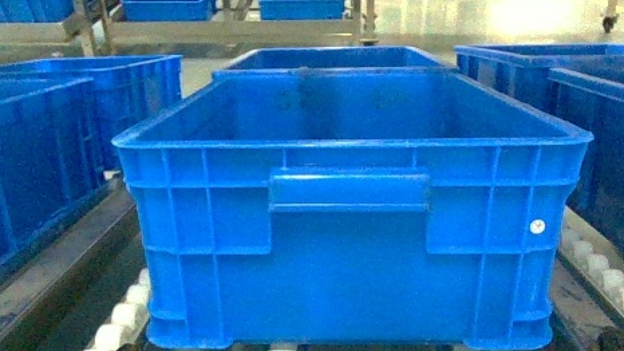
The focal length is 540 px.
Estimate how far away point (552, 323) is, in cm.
45.0
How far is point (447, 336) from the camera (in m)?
0.405
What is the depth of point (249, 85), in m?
0.737
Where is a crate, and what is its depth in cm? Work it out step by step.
Position in the image: (367, 205)
Edges: (138, 208), (562, 210)
Size in pixels = √((562 − 138)² + (210 − 208)²) = 424 px
Real size ≈ 29.1 cm
Distance = focal length × real size / size in pixels = 540 × 29.1 / 424 = 37.1 cm
